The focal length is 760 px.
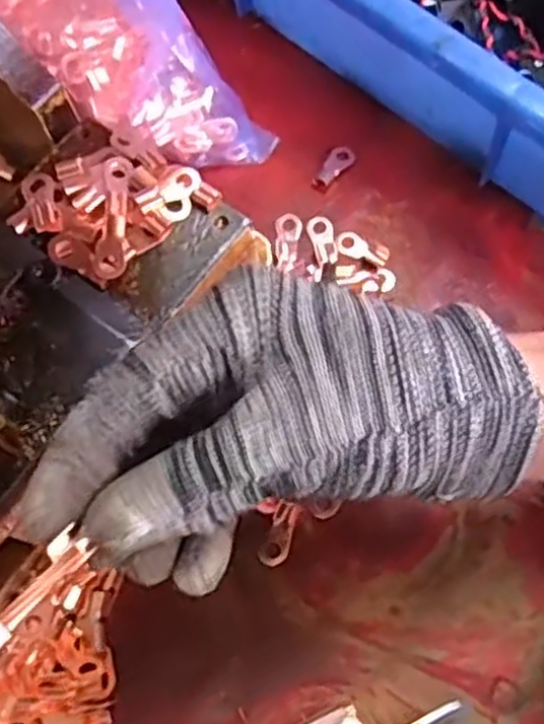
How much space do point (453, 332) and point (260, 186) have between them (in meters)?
0.182

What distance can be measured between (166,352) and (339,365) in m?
0.045

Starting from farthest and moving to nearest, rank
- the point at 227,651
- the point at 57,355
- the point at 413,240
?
the point at 413,240
the point at 227,651
the point at 57,355

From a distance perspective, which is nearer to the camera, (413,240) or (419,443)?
(419,443)

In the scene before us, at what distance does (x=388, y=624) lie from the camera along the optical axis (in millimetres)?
289

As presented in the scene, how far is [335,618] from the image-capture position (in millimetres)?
292

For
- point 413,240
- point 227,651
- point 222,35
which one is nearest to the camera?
point 227,651

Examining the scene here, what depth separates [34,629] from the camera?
29.0 centimetres

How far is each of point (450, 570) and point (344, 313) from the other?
0.143 metres

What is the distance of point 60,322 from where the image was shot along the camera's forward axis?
0.860 feet

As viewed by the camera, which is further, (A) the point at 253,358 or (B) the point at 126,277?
(B) the point at 126,277

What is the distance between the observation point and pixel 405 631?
0.287 m

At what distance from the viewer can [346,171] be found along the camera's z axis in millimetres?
355

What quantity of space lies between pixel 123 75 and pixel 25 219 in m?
0.102

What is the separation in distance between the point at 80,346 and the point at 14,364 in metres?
0.022

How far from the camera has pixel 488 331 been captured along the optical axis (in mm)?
197

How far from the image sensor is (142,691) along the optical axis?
28.5 cm

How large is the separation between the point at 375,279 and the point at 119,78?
0.479ft

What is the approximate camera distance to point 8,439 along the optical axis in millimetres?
231

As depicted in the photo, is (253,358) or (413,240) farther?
(413,240)

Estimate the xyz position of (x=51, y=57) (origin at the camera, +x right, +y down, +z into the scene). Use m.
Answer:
(-0.096, -0.133, 0.334)

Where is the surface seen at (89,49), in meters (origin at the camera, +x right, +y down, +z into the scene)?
(-0.080, -0.138, 0.338)

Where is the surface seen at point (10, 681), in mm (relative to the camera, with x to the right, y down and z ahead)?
(-95, 117, 284)
